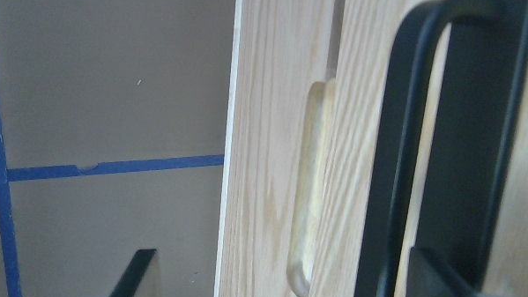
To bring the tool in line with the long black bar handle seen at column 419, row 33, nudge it right.
